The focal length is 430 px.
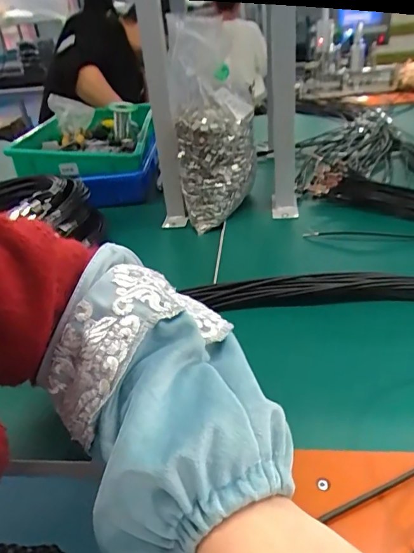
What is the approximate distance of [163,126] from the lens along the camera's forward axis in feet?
2.186

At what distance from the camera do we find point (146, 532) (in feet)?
0.709

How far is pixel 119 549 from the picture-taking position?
0.227m

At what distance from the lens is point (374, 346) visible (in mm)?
409

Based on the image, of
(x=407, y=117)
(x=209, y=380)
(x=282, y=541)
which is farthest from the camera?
(x=407, y=117)

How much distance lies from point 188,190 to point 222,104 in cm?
13.6

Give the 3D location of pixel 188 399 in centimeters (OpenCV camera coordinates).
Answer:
(-1.0, 6.7, 23.5)

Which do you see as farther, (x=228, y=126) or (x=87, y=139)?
(x=87, y=139)

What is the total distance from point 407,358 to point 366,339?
0.041 m

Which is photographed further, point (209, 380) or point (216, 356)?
point (216, 356)

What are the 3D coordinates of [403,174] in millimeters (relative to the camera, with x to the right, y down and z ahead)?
(365, -189, 805)

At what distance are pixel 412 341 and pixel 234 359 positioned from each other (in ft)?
0.740

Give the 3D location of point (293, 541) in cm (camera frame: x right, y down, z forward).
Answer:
(3.7, 11.5, 18.8)

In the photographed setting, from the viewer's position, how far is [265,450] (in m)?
0.219

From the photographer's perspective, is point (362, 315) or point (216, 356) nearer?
point (216, 356)

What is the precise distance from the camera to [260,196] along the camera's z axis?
79.1cm

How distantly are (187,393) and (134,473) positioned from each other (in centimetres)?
5.0

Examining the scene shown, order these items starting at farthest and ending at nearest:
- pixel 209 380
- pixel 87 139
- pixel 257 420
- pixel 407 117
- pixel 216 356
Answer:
1. pixel 407 117
2. pixel 87 139
3. pixel 216 356
4. pixel 209 380
5. pixel 257 420

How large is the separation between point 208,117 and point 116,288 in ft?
1.347

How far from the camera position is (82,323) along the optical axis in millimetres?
287

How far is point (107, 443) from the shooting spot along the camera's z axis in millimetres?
253

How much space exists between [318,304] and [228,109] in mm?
327

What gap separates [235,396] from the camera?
0.234m
